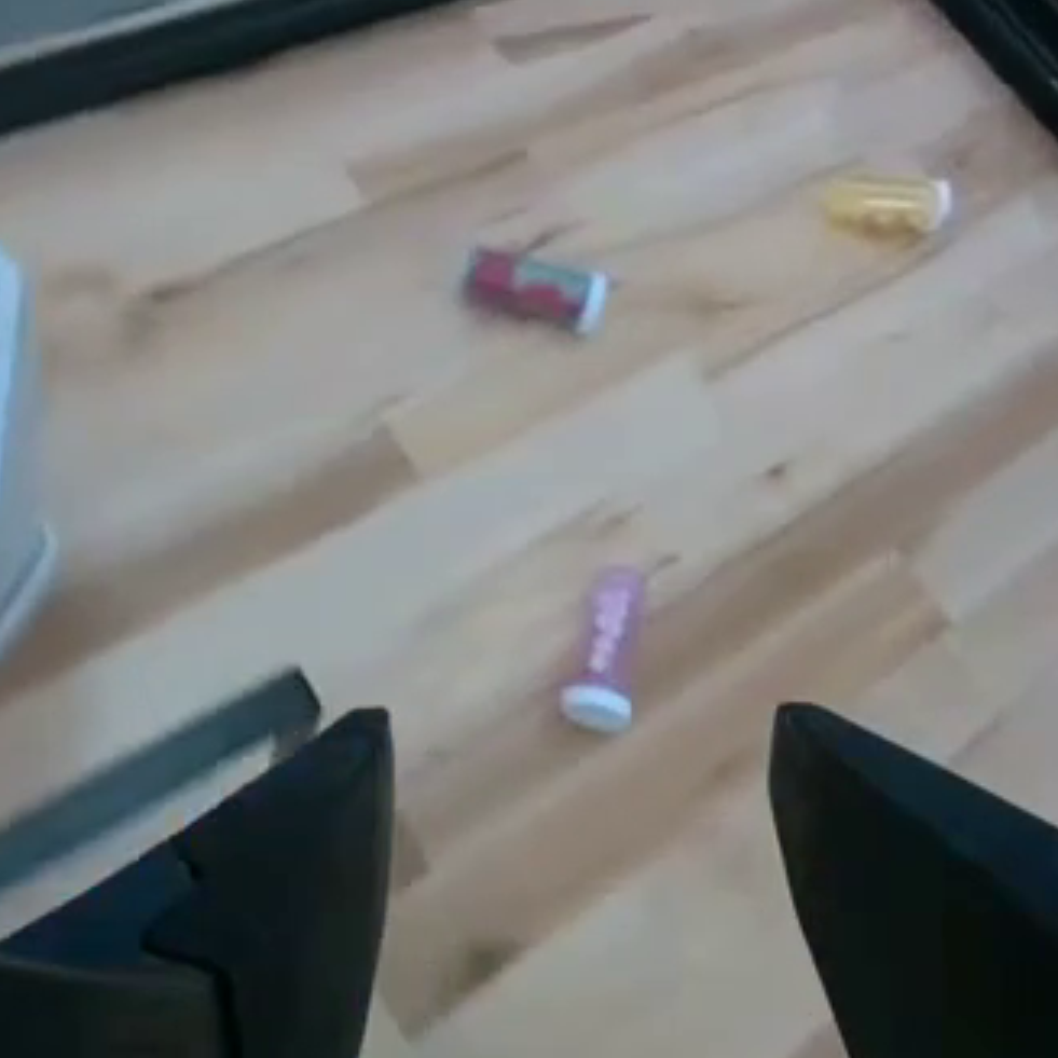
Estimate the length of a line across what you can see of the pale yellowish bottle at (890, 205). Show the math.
Physical span ≈ 6.6 cm
Opposite edges: (823, 205), (952, 205)
Span in pixels = 952 - 823 = 129 px
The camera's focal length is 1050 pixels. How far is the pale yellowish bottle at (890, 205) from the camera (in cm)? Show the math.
Depth = focal length · physical span / span in pixels = 1050 · 6.6 / 129 = 53.7 cm
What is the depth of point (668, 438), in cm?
47.7
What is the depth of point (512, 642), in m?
0.422
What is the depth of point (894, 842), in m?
0.079
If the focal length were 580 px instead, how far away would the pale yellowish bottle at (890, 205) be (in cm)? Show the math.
Depth = focal length · physical span / span in pixels = 580 · 6.6 / 129 = 29.7 cm
